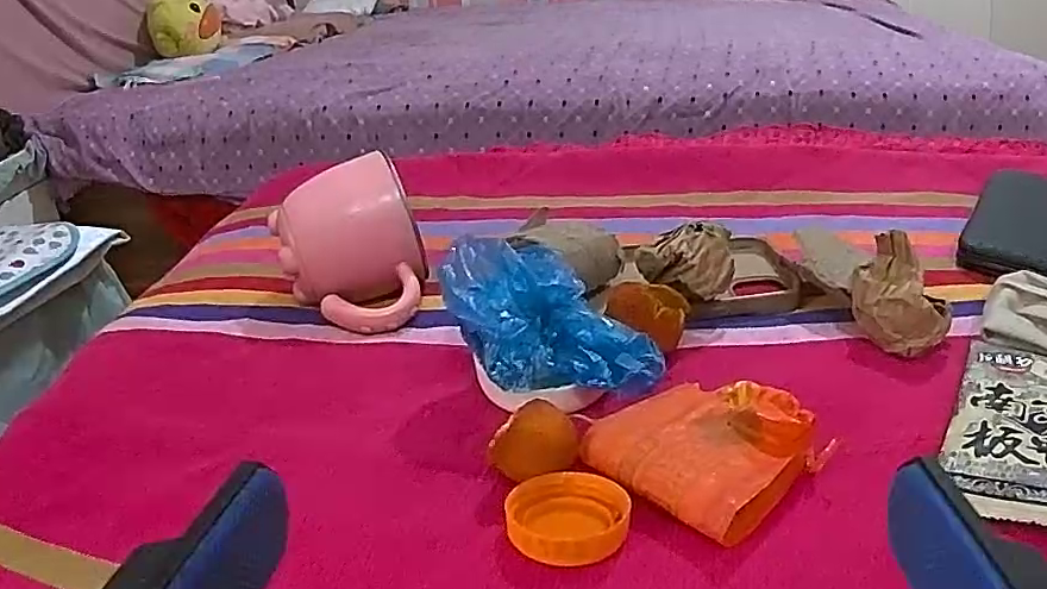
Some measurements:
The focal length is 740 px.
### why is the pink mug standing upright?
it isn't upright, the pink mug is lying on its side.

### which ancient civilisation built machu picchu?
the inca

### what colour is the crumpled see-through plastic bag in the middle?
bright blue

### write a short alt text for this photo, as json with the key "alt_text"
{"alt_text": "a tipped-over mug, crumpled bags and other clutter on a striped cloth, with a bed behind"}

### How much jaw opening does the orange cap at x=568, y=517 require?
4.1cm

